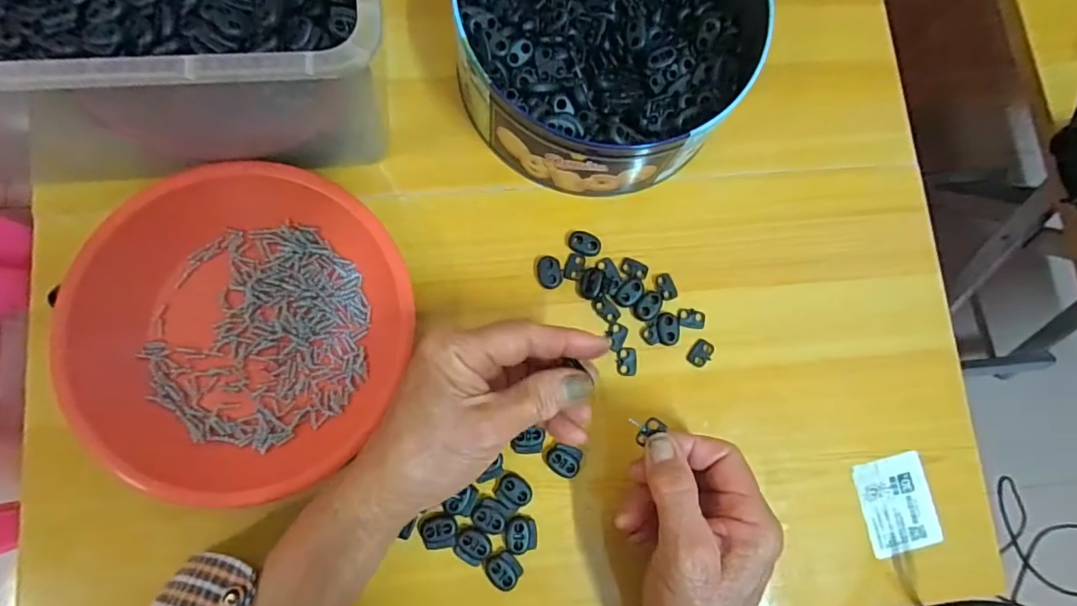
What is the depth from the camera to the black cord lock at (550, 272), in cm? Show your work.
Edge pixels: (549, 255), (549, 289)
Physical size across the view ≈ 2.3 cm
Size in pixels = 289 - 255 = 34 px
Focal length ≈ 520 px
Depth = focal length · physical size / size in pixels = 520 · 2.3 / 34 = 35.2 cm
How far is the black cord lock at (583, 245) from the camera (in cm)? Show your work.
Edge pixels: (566, 243), (601, 243)
Physical size across the view ≈ 2.3 cm
Size in pixels = 601 - 566 = 35 px
Depth = focal length · physical size / size in pixels = 520 · 2.3 / 35 = 34.2 cm
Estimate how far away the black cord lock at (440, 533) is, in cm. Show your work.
Edge pixels: (418, 530), (457, 530)
Physical size across the view ≈ 2.3 cm
Size in pixels = 457 - 418 = 39 px
Depth = focal length · physical size / size in pixels = 520 · 2.3 / 39 = 30.7 cm
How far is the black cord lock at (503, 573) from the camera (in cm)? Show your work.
Edge pixels: (491, 554), (516, 586)
Physical size across the view ≈ 2.4 cm
Size in pixels = √((516 - 491)² + (586 - 554)²) = 41 px
Depth = focal length · physical size / size in pixels = 520 · 2.4 / 41 = 30.4 cm
